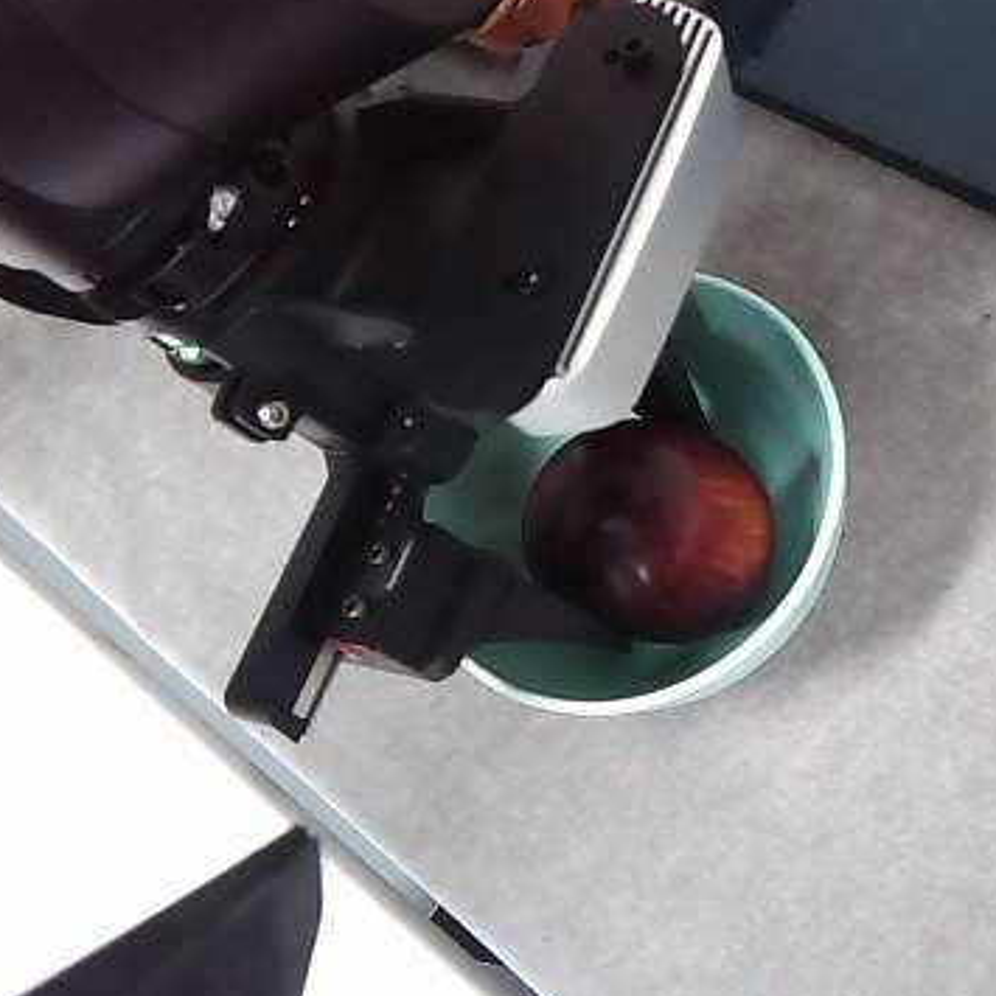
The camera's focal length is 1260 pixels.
Operator: After spinning the image a full circle, would the bowl at pixel (x=798, y=422) lie left or right of centre? Format: JSON
Robot: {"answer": "right"}
Operator: Which way should the bowl at pixel (x=798, y=422) slide to reach the nearer side edge of the photo, left or right? Format: JSON
Robot: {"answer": "right"}
